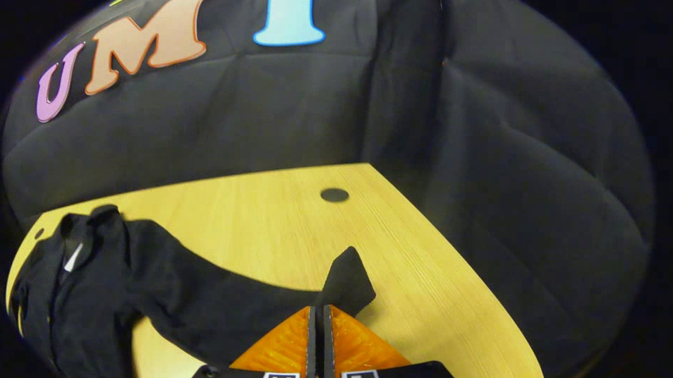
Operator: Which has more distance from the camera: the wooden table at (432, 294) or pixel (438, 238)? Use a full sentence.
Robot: For pixel (438, 238) versus the wooden table at (432, 294), the deeper object is pixel (438, 238).
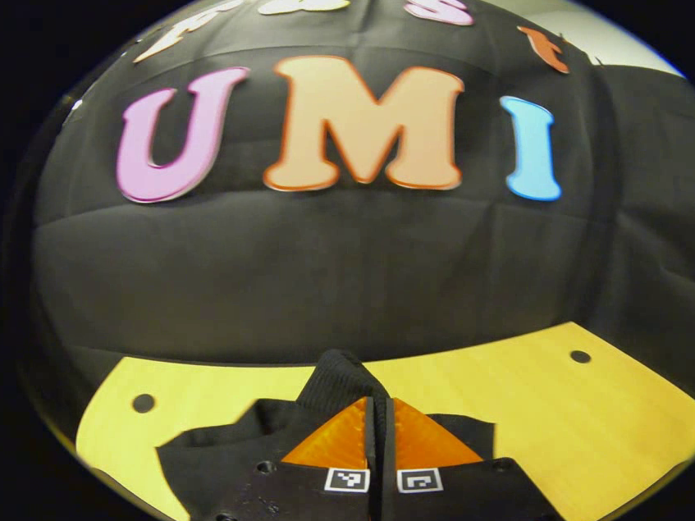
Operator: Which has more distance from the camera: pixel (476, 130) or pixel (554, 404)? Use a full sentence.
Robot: For pixel (554, 404) versus pixel (476, 130), the deeper object is pixel (476, 130).
